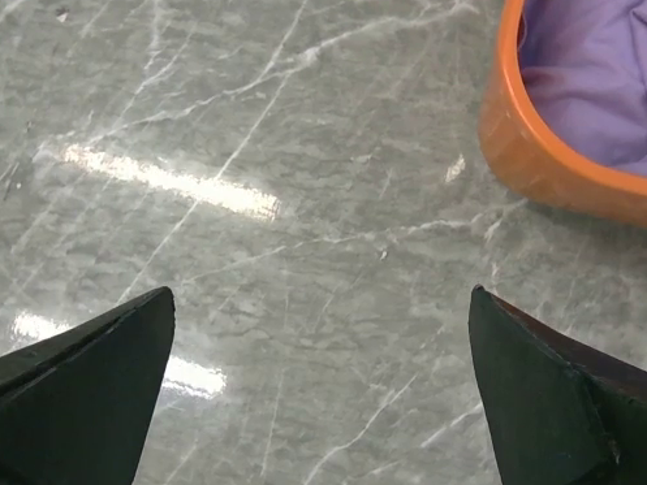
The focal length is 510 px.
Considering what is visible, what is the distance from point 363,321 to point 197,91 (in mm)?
248

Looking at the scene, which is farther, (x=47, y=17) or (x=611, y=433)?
(x=47, y=17)

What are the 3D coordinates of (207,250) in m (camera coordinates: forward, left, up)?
(0.439, 0.098, -0.006)

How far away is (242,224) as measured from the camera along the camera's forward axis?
438mm

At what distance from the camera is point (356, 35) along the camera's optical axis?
444mm

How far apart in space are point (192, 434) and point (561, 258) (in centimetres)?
33.8

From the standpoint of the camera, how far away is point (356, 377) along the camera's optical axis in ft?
1.374

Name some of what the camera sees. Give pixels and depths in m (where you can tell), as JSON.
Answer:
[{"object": "orange tub", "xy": [499, 124]}, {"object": "crumpled lavender t-shirt", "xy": [639, 46], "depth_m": 0.317}]

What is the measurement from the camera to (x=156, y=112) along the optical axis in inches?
17.87

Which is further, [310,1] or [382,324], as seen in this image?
[310,1]

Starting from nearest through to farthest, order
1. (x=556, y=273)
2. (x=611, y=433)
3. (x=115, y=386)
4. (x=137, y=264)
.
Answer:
(x=611, y=433) → (x=115, y=386) → (x=556, y=273) → (x=137, y=264)

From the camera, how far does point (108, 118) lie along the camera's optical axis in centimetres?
45.8

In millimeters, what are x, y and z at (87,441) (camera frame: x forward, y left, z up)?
(102, 46, -39)

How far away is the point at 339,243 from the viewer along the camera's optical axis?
1.409 ft

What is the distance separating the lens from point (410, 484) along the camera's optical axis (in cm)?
40.8

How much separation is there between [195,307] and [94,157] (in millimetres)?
162

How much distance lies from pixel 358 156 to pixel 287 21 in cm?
13.9

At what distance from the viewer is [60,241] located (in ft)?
1.481
